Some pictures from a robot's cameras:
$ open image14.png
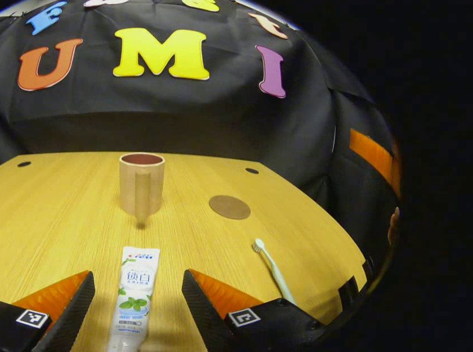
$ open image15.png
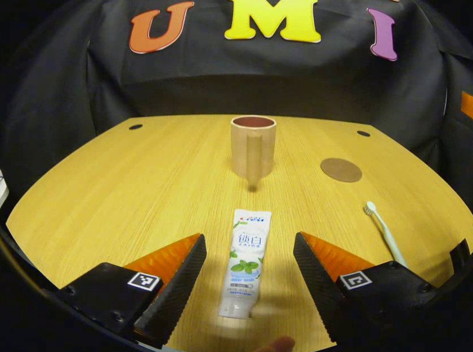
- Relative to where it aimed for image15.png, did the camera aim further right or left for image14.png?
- Right
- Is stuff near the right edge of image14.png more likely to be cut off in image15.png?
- Yes
